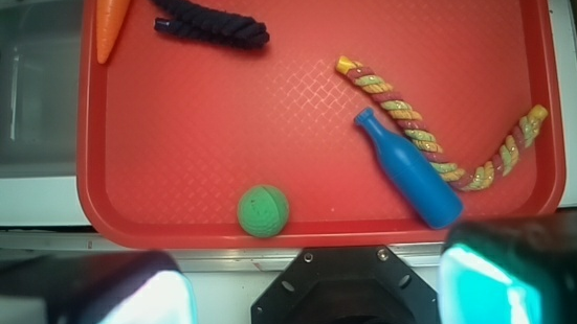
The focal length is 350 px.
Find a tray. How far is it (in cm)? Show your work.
Position in the image: (313, 200)
Endpoints: (79, 79), (554, 67)
Apparent span = sqrt((554 - 79)^2 + (79 - 67)^2) = 475 px
Actual span ≈ 41.1 cm
Distance = focal length * actual span / apparent span = 350 * 41.1 / 475 = 30.3 cm
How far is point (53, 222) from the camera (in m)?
0.290
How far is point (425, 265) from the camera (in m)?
0.291
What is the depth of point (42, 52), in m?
0.301
